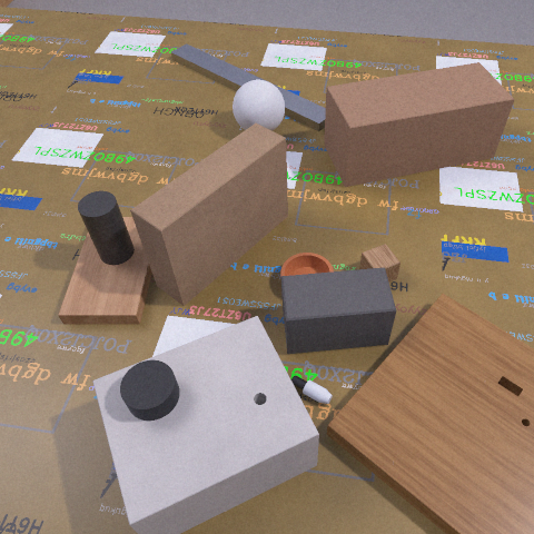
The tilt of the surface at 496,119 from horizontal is 90°.
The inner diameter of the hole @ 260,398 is 9 millimetres.
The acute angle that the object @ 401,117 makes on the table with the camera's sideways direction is 14°.
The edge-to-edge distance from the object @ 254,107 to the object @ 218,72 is 16 millimetres.
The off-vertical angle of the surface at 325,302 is 90°.
